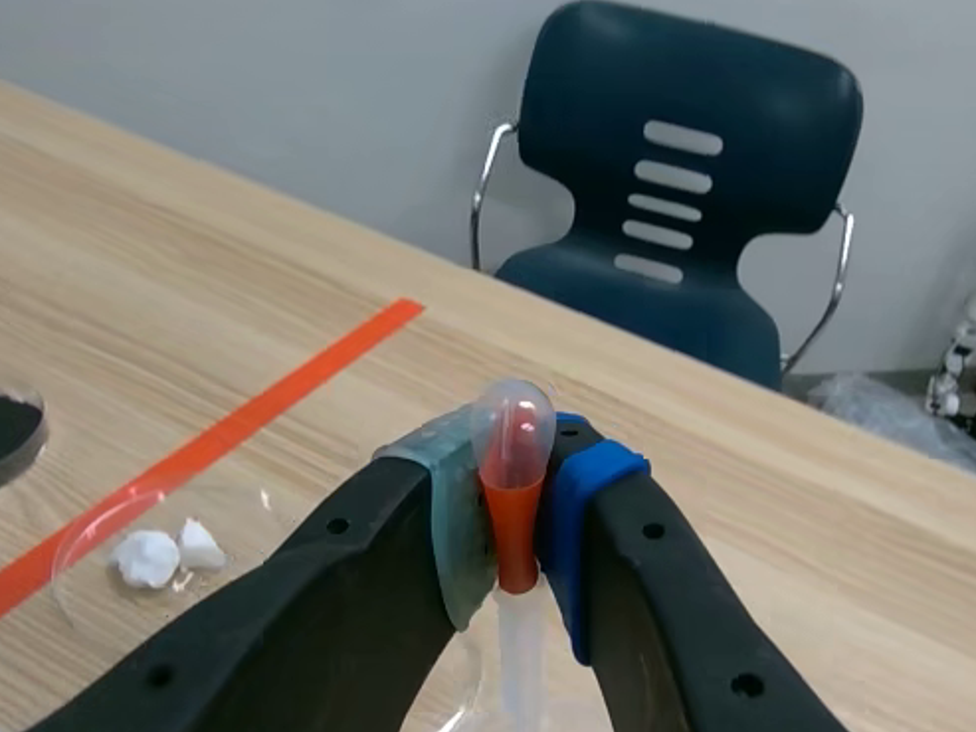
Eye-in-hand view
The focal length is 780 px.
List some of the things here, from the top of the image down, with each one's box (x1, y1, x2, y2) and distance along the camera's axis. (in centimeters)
- dark blue chair: [471, 0, 863, 388]; 108.8 cm
- clear petri dish: [51, 477, 295, 657]; 30.7 cm
- white chunk: [178, 518, 228, 570]; 32.9 cm
- white chunk: [111, 530, 180, 590]; 31.5 cm

